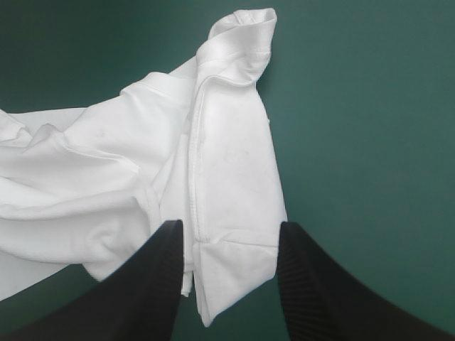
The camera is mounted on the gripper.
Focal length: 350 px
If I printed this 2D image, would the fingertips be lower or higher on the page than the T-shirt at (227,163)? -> Lower.
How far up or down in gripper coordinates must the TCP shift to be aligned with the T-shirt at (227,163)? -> 2.7 cm down.
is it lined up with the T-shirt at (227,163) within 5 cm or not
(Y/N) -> Y.
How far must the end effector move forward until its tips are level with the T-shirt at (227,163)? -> About 14.3 cm.
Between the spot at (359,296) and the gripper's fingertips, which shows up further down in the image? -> The spot at (359,296).
